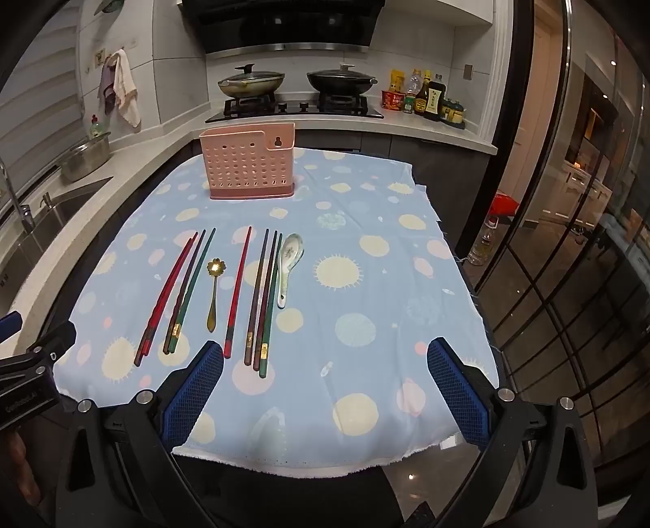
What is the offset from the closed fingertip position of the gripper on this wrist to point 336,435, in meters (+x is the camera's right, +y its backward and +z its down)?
(0.009, -0.078, 0.121)

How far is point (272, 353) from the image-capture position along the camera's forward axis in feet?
0.88

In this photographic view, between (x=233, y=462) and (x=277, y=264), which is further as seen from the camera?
(x=277, y=264)

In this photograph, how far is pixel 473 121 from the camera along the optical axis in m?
0.96

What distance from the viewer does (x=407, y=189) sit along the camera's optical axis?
1.842 feet

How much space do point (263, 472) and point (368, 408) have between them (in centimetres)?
12.6

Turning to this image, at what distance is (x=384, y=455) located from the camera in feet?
0.65

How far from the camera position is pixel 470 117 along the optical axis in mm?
985

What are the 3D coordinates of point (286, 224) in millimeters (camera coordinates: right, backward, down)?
(-70, -433, -85)

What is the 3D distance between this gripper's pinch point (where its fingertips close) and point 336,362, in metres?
0.15

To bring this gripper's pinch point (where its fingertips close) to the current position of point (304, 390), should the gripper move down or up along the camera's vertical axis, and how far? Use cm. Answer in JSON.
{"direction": "down", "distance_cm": 8.5}

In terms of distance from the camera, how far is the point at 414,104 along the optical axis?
1.08 m

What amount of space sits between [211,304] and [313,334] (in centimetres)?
14.2

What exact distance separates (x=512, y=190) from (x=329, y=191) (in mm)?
2295

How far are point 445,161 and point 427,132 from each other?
0.17 meters

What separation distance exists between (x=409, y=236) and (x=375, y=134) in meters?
0.65

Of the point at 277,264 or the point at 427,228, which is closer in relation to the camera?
the point at 277,264

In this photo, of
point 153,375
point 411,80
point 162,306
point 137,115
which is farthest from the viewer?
point 411,80

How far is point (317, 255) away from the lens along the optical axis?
0.38 meters

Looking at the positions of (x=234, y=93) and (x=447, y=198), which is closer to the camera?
(x=234, y=93)

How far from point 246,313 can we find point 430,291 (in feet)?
0.84

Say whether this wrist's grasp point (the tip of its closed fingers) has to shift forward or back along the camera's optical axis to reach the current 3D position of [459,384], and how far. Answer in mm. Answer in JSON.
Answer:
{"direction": "back", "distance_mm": 50}

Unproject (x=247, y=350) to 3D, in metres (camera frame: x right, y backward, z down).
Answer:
(-0.089, -0.266, 0.088)

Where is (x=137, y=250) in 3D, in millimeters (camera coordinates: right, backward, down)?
(-356, -373, -41)

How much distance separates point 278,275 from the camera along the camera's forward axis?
34.6 centimetres

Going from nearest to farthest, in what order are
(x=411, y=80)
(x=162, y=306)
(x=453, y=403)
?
1. (x=453, y=403)
2. (x=162, y=306)
3. (x=411, y=80)

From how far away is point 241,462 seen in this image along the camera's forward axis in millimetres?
181
